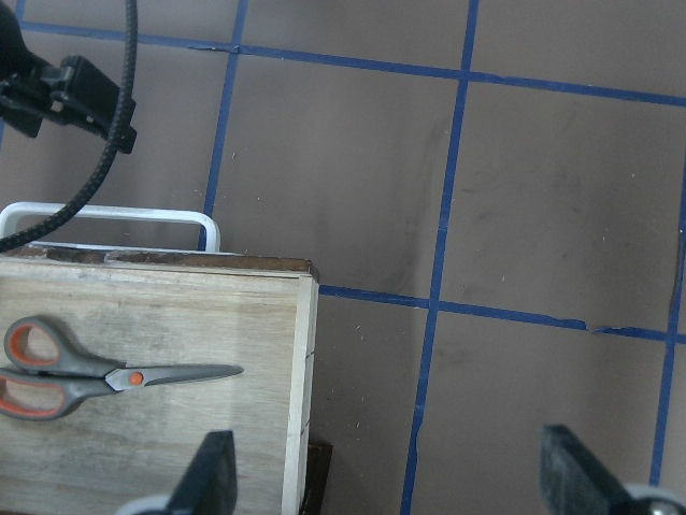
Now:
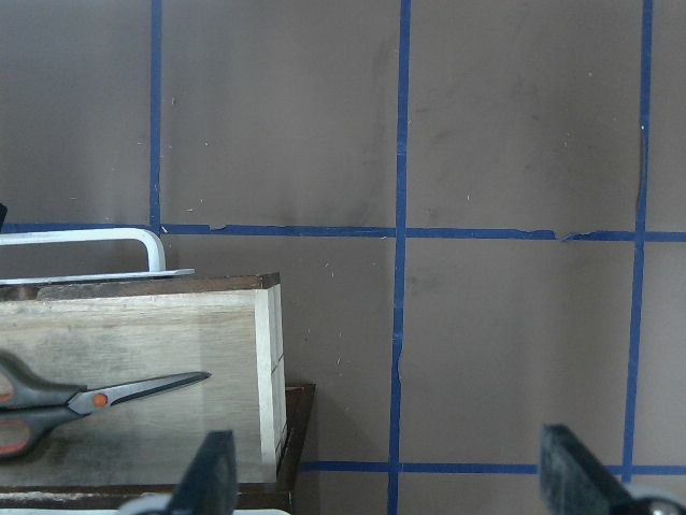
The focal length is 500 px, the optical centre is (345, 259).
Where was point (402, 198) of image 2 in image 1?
[439, 271]
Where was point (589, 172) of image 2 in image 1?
[625, 268]
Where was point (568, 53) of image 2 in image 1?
[612, 153]
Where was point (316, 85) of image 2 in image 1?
[369, 156]
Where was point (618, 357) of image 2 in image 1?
[641, 458]
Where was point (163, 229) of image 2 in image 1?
hidden
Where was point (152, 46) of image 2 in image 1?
[221, 104]
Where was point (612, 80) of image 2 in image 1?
[654, 182]
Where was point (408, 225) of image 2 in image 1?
[441, 298]
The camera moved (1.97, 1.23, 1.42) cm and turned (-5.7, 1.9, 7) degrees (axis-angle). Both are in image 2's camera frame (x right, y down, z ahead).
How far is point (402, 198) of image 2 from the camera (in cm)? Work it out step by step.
Match in image 1: (439, 271)
Lens distortion: small
Without the rotation = (439, 271) rotated by (5.7, -1.9, -7) degrees = (420, 211)
Shift in x = 420 - 402 = 18 px
Pixels from centre = 420 - 345 = 75 px
Depth = (focal length * move right - pixels from centre * move ahead) / shift = (500 * 1.97 - 75 * 1.42) / 18 = (985 - 106.5) / 18 = 878.5 / 18 = 48.8 cm
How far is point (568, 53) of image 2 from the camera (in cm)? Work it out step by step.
Match in image 1: (612, 153)
Lens distortion: small
Without the rotation = (612, 153) rotated by (5.7, -1.9, -7) degrees = (581, 71)
Shift in y = 71 - 53 = 18 px
Pixels from centre = 71 - 259 = -188 px
Depth = (focal length * move down - pixels from centre * move ahead) / shift = (500 * 1.23 - (-188) * 1.42) / 18 = (615 - (-266.96)) / 18 = 881.96 / 18 = 49.0 cm
